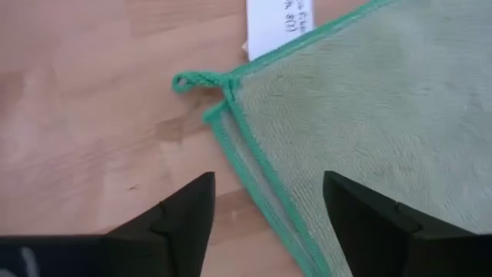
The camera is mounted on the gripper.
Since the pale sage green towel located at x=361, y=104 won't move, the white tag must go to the right in the image to meet it.
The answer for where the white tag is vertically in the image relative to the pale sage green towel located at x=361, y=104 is up.
